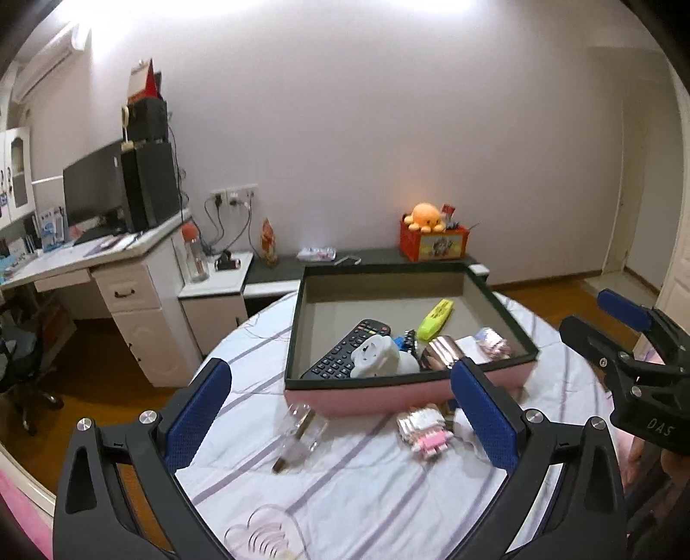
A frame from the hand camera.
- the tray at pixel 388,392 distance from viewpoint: 23 cm.
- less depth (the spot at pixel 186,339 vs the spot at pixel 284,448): The spot at pixel 284,448.
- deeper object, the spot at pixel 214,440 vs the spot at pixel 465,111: The spot at pixel 465,111.
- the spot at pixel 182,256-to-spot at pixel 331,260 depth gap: 27 cm.
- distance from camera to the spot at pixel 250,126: 104 cm.
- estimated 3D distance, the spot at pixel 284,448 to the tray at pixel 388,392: 11 cm.
